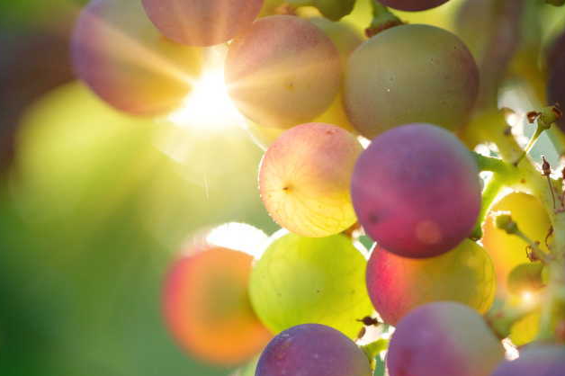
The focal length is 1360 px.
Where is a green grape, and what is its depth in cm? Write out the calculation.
Pixel: (410, 80)
Edges: (344, 91), (477, 69)
Apparent size = √((477 − 344)² + (91 − 69)²) = 135 px
Physical size ≈ 1.4 cm
Depth = focal length × physical size ÷ apparent size = 1360 × 1.4 ÷ 135 = 14.1 cm
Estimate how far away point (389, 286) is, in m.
0.142
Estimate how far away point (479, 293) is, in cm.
14.2
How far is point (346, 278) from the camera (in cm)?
15.3
